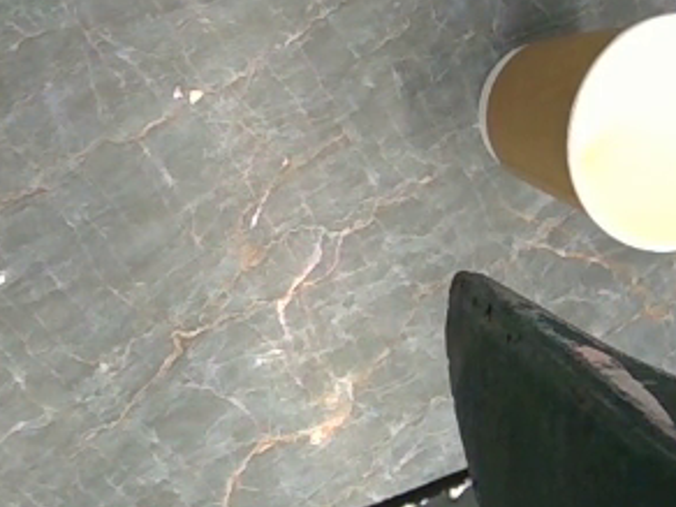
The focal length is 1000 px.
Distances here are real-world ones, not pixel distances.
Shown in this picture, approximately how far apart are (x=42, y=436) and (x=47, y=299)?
6.0cm

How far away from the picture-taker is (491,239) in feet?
1.568

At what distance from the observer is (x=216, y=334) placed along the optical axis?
0.439 m

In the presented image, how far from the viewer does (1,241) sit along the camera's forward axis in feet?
1.295

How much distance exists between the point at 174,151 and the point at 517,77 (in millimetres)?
147

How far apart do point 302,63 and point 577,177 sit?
0.122m

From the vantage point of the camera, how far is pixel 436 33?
0.444 meters

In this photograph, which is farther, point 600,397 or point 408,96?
point 408,96

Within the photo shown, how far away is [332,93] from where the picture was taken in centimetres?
43.3

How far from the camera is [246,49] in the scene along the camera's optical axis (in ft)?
1.360

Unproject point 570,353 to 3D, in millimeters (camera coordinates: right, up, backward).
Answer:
(24, -10, -114)

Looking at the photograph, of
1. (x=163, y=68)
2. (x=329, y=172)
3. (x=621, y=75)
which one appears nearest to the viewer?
(x=621, y=75)

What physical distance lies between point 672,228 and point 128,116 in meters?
0.213

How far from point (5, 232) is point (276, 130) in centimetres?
12.2

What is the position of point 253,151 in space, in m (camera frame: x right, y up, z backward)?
(-0.037, 0.044, -0.426)

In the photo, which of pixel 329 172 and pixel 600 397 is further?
pixel 329 172

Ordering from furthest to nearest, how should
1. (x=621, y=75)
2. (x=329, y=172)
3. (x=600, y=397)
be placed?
(x=329, y=172)
(x=621, y=75)
(x=600, y=397)

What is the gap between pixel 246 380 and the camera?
0.449 meters

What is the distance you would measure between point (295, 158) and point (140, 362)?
0.110 metres

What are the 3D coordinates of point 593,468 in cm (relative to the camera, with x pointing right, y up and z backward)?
(2.4, -2.1, -10.5)

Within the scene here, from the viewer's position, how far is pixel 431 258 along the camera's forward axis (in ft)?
1.538

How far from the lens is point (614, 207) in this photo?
38.8 centimetres

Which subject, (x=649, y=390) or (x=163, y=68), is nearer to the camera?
(x=649, y=390)
